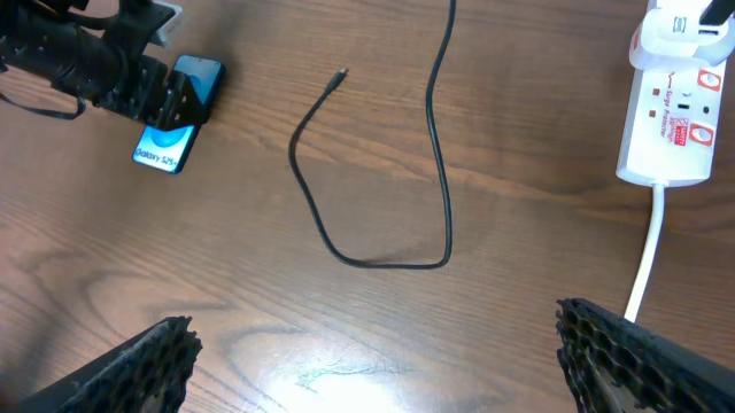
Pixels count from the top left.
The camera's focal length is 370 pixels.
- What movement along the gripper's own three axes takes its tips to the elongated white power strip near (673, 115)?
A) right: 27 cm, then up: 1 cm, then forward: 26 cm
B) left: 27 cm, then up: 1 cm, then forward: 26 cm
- A) right: 27 cm, then up: 1 cm, then forward: 26 cm
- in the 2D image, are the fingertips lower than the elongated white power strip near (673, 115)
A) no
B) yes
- B) yes
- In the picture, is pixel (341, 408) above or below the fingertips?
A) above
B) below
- B) below
